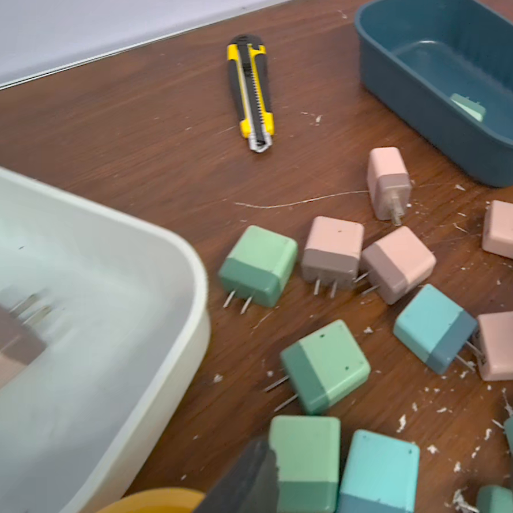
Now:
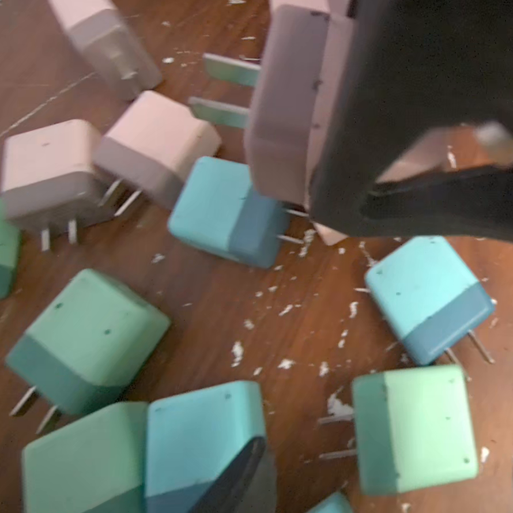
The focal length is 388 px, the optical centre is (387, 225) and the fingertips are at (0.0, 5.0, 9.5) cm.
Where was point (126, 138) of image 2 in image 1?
[388, 250]
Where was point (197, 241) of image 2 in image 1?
[410, 337]
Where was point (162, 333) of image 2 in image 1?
[363, 384]
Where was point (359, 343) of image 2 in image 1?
[486, 461]
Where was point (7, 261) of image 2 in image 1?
[282, 287]
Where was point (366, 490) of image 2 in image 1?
out of view
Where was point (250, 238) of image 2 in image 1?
[447, 353]
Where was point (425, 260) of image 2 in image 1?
out of view
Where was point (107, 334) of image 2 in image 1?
[346, 369]
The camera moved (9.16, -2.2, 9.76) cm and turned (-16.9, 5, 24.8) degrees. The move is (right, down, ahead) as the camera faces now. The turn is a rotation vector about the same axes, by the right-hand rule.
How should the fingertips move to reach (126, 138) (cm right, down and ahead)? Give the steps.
Same point in image 1: (388, 250)
Lens distortion: small
With the camera's turn undone = (388, 250) rotated by (16.9, -5, -24.8) degrees = (340, 142)
Parallax in x = 340 − 126 = 214 px
Pixels from centre = 340 − 387 = -47 px
Depth = (focal length × move right − pixels from centre × move ahead) ÷ parallax = (388 × 9.16 − (-47) × 9.76) ÷ 214 = (3554.08 − (-458.72)) ÷ 214 = 4012.8 ÷ 214 = 18.8 cm
Right of the camera ≈ -12.7 cm
Down from the camera ≈ -4.0 cm
Offset = (right, down, depth) − fingertips = (-12.7, -4.0, 18.8) − (0.0, 5.0, 9.5) = (-12.7, -9.0, 9.3) cm
Would closing now pinch that exact spot? no
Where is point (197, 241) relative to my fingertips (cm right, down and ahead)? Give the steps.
Same point in image 1: (410, 337)
Lens distortion: small
With the camera's turn undone = (410, 337) rotated by (16.9, -5, -24.8) degrees = (396, 211)
Parallax in x = 396 − 197 = 199 px
Pixels from centre = 396 − 387 = 9 px
Depth = (focal length × move right − pixels from centre × move ahead) ÷ parallax = (388 × 9.16 − 9 × 9.76) ÷ 199 = (3554.08 − 87.84) ÷ 199 = 3466.24 ÷ 199 = 17.4 cm
Right of the camera = (x − centre x) × depth ÷ focal length = (197 − 387) × 17.4 ÷ 388 = -8.5 cm
Down from the camera = (y − centre y) × depth ÷ focal length = (241 − 225) × 17.4 ÷ 388 = 0.7 cm
Offset = (right, down, depth) − fingertips = (-8.5, 0.7, 17.4) − (0.0, 5.0, 9.5) = (-8.5, -4.3, 7.9) cm
Would closing now pinch that exact spot? no
